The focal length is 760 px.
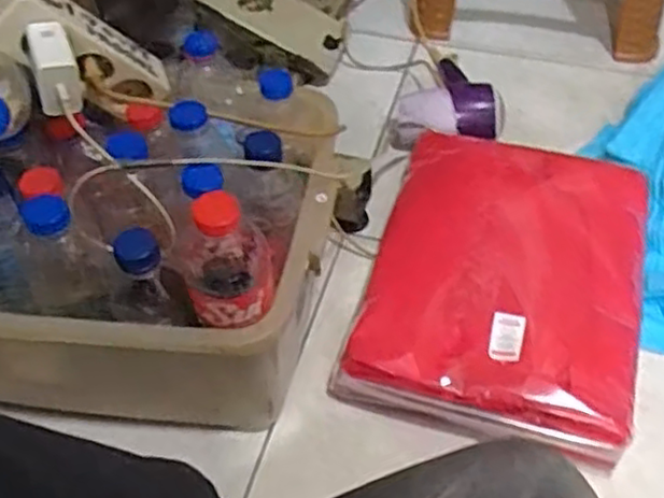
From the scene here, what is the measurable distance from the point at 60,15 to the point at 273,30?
0.480 meters

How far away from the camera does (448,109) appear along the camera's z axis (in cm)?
89.6

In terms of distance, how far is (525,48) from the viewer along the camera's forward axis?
1084 mm

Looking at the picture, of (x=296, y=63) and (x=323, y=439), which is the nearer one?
(x=323, y=439)

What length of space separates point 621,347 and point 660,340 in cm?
8.7

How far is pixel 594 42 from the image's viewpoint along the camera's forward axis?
3.497ft

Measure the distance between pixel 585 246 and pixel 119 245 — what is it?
0.456 meters

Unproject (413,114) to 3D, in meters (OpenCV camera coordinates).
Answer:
(0.100, -0.164, 0.916)

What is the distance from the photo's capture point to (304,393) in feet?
2.425

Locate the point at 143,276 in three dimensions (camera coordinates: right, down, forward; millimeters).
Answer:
(-140, 21, 568)

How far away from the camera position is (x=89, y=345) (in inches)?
22.77

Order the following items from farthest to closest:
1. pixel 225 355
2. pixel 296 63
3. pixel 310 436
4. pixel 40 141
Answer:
pixel 296 63 > pixel 310 436 > pixel 40 141 > pixel 225 355

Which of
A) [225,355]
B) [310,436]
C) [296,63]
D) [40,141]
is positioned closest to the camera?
[225,355]

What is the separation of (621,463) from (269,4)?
706mm

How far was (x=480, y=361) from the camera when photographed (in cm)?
69.1

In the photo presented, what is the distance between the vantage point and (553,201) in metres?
0.797

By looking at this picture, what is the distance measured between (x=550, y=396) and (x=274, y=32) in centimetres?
61.4

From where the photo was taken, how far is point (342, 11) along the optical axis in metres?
1.147

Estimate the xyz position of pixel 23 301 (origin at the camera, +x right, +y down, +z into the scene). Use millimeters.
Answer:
(-234, 40, 585)

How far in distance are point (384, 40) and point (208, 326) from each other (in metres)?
0.675

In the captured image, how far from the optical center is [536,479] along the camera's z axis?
423mm

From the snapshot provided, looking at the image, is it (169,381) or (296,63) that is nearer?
(169,381)

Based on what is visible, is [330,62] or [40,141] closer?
[40,141]
